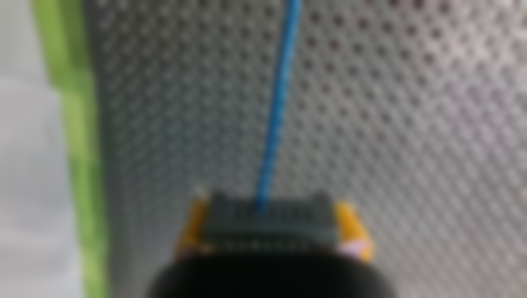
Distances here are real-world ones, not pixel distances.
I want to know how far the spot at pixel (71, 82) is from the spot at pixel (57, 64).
The straight-line distance between the spot at pixel (71, 82) and the spot at pixel (57, 64) is 0.8 inches.

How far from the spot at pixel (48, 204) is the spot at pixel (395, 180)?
Measured point to point, the spot at pixel (395, 180) and the spot at pixel (48, 204) are 17.2 inches apart.

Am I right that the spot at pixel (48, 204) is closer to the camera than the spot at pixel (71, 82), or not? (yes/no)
no

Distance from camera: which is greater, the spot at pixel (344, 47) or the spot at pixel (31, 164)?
Of the pair the spot at pixel (344, 47) and the spot at pixel (31, 164), the one farther out is the spot at pixel (31, 164).

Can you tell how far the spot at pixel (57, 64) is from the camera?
The camera depth at the spot at pixel (57, 64) is 15.0 inches.

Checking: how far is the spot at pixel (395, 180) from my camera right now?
The spot at pixel (395, 180) is at a depth of 15.1 inches.

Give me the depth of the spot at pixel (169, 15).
The depth of the spot at pixel (169, 15) is 13.3 inches.

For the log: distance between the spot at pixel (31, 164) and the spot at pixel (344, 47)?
Measured point to point, the spot at pixel (31, 164) and the spot at pixel (344, 47) are 15.7 inches apart.

